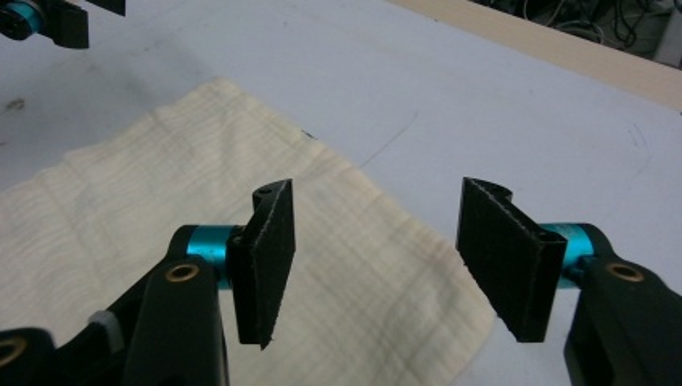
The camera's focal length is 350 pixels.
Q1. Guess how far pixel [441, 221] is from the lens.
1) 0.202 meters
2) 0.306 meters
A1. 1) 0.202 meters

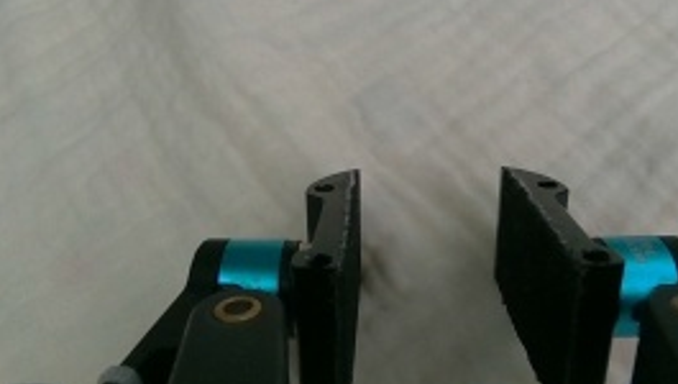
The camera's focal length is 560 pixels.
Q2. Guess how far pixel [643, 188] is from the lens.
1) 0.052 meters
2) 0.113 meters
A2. 2) 0.113 meters

